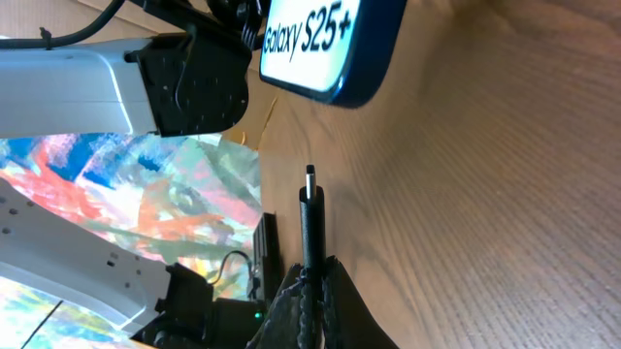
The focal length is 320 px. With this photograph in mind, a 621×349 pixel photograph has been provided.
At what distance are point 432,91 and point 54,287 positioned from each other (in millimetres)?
374

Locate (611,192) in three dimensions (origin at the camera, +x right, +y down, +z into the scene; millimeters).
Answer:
(132, 9, 136)

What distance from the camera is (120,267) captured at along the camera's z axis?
314 millimetres

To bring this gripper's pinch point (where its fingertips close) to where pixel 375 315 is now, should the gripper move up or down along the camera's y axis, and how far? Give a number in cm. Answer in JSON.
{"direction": "down", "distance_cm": 8.0}

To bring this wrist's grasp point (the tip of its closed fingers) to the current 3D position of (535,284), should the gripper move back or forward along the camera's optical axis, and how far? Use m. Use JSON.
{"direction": "forward", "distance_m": 0.058}

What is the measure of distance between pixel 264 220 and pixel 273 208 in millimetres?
40

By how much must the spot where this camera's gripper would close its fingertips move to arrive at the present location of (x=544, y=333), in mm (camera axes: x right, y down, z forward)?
(110, 39, 49)

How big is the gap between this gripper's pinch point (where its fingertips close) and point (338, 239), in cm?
25.0

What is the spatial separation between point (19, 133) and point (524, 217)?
0.32 meters

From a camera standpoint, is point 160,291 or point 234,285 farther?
point 234,285

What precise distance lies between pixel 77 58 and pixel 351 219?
260mm

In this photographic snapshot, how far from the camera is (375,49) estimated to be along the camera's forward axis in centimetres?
5.1

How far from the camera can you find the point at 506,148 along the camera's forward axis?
18.7 cm

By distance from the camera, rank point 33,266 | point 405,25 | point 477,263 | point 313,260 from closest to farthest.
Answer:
point 313,260
point 477,263
point 33,266
point 405,25

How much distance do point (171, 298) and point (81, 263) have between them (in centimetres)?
10.0

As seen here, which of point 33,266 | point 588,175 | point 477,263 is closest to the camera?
point 588,175

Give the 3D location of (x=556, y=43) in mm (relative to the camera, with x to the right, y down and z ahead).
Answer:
(141, -73, 176)

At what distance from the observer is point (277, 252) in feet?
1.64

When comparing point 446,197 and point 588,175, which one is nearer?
point 588,175

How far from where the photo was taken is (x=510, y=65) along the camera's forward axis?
0.655 ft

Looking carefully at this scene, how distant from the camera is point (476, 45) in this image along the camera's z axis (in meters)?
0.23

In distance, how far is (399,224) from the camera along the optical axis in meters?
0.26

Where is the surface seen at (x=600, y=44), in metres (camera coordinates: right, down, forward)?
(0.146, -0.064, 0.156)

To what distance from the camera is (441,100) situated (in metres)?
0.25

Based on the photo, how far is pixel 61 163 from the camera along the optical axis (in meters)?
0.86

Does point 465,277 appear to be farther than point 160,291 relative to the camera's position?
No

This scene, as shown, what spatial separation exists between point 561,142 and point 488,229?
5.9cm
